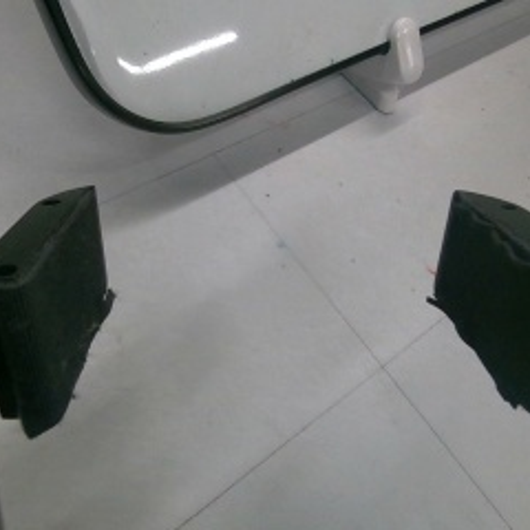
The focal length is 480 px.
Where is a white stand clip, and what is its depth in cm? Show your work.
Location: (389, 71)
Edges: (365, 96), (421, 39)
Size in pixels = √((421 - 365)² + (96 - 39)²) = 80 px
True size ≈ 2.9 cm
Distance = focal length · true size / size in pixels = 480 · 2.9 / 80 = 17.4 cm
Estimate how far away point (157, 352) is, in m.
0.137
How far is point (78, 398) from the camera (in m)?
0.128
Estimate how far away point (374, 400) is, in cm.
14.2
